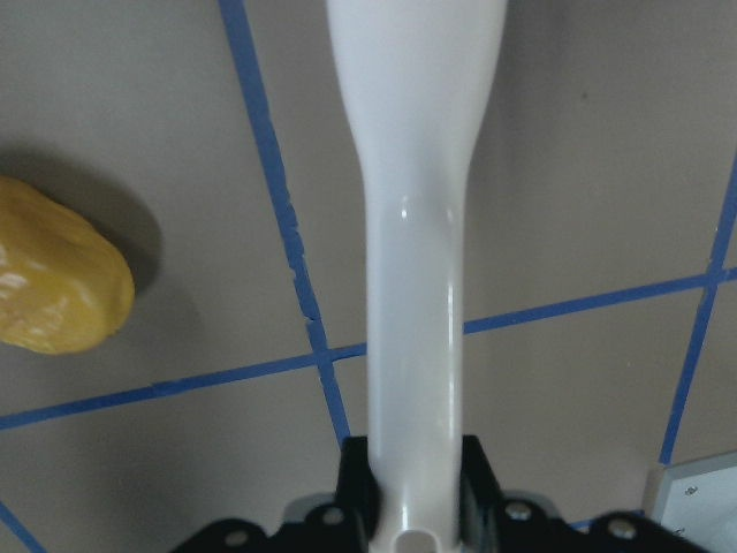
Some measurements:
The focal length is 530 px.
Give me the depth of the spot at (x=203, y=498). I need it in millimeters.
Roughly 386 mm.
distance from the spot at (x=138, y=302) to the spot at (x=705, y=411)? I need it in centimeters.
About 41.0 cm apart.
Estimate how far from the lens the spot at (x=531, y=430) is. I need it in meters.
I'd say 0.392 m.
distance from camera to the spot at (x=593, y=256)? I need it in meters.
It's roughly 0.313 m from the lens.
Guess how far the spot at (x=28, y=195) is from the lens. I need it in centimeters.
The spot at (x=28, y=195) sits about 23.3 cm away.
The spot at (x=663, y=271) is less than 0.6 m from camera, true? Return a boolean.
true
